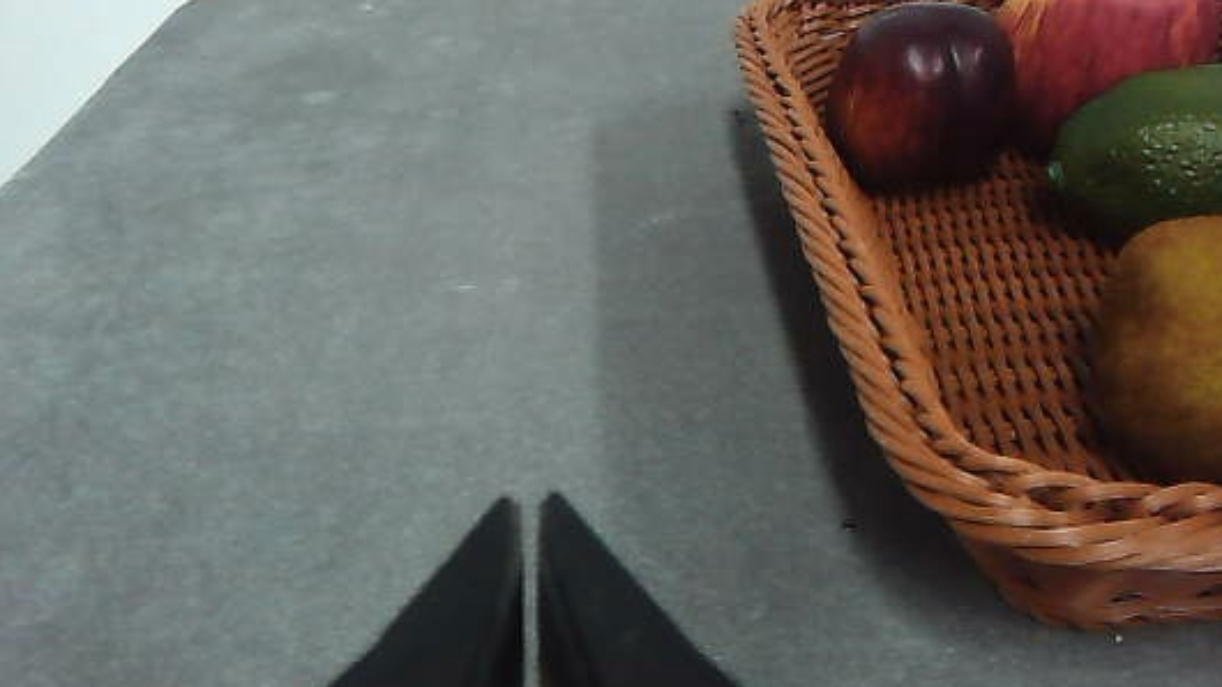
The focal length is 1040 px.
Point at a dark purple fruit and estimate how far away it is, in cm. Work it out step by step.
Location: (923, 93)
Opposite edges: (919, 3), (919, 187)
Size in pixels = 187 - 3 = 184 px
Real size: about 6.2 cm
Distance from the camera = focal length * real size / size in pixels = 1040 * 6.2 / 184 = 35.0 cm
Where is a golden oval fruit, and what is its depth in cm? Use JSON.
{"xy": [1177, 351], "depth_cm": 24.1}
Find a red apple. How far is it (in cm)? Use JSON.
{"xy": [1114, 8], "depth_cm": 33.9}
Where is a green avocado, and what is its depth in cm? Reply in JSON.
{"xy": [1160, 146], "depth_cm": 30.6}
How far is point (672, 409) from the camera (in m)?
0.31
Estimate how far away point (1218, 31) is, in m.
0.34
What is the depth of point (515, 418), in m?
0.31
